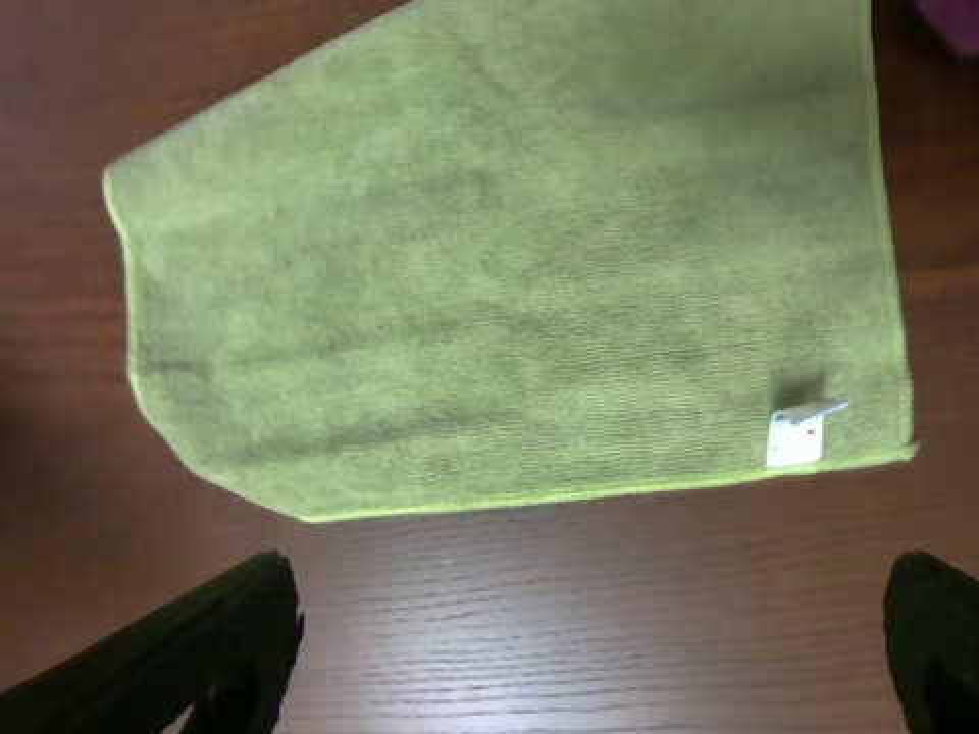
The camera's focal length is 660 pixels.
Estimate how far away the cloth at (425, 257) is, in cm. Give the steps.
True size ≈ 31.4 cm
Edges: (128, 287), (883, 211)
Apparent size = sqrt((883 - 128)^2 + (287 - 211)^2) = 759 px
Depth = focal length * true size / apparent size = 660 * 31.4 / 759 = 27.3 cm
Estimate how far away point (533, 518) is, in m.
0.267
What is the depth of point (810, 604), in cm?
25.7
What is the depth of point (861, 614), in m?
0.255
